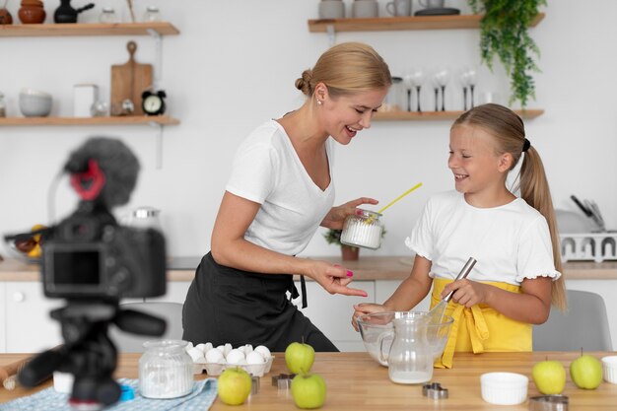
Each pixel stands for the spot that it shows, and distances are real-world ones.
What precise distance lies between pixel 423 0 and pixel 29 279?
2138 millimetres

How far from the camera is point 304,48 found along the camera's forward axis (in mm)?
3539

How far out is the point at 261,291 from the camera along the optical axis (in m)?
1.95

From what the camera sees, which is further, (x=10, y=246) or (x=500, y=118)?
(x=10, y=246)

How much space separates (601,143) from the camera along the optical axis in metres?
3.46

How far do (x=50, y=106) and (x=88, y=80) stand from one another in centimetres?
23

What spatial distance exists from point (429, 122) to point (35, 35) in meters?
1.96

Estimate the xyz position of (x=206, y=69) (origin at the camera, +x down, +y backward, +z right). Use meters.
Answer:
(-0.66, -3.58, -0.50)

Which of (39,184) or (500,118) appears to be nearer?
(500,118)

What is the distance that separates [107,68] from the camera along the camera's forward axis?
3.60 meters

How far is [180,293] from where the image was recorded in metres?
3.11

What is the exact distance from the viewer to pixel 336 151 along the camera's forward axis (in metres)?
3.54

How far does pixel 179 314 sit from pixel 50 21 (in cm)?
202

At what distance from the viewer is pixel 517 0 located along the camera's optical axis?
3164 millimetres

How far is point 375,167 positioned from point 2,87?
1.88m

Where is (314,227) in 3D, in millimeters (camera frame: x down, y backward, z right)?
(61, -2066, 18)

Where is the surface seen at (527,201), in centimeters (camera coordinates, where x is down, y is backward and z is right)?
(-1, -212, 63)

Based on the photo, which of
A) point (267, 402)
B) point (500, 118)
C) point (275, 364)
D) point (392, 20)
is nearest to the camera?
point (267, 402)

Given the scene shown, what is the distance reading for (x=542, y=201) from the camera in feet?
6.84

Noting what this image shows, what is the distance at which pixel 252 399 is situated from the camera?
1351 mm

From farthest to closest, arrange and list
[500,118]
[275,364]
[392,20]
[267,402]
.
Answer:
1. [392,20]
2. [500,118]
3. [275,364]
4. [267,402]

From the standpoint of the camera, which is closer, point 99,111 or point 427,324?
point 427,324

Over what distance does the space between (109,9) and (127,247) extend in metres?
3.22
